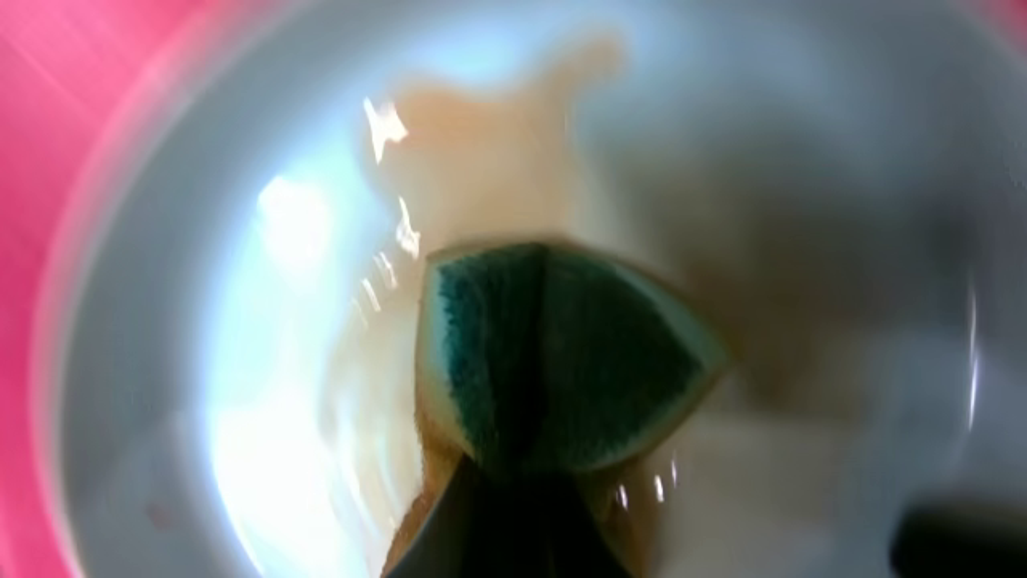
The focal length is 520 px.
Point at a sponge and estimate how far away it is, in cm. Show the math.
Location: (572, 362)
Opposite edges: (565, 244), (579, 473)
Size in the image = √((579 - 565)² + (473 - 244)²) = 229 px
Actual size ≈ 4.1 cm
Distance = focal length × actual size / size in the image = 520 × 4.1 / 229 = 9.3 cm
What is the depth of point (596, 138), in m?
0.09
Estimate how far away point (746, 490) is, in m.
0.12
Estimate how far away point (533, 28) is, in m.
0.09
